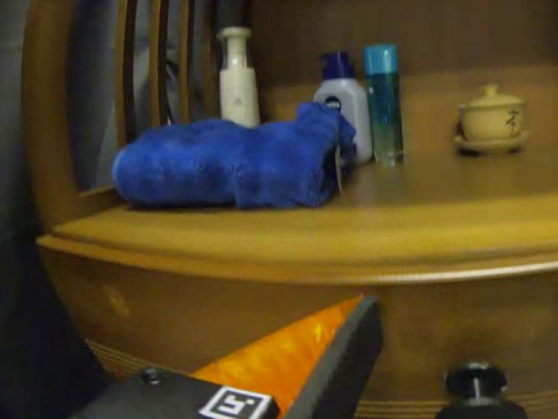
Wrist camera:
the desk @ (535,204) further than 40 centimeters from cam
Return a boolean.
false
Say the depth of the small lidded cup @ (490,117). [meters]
0.36 meters
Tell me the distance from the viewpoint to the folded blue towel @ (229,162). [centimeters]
27 centimeters
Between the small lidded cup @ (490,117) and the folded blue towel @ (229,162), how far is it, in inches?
10 inches
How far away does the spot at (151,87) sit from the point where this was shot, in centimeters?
36 centimeters
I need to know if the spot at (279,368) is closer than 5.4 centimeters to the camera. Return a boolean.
false
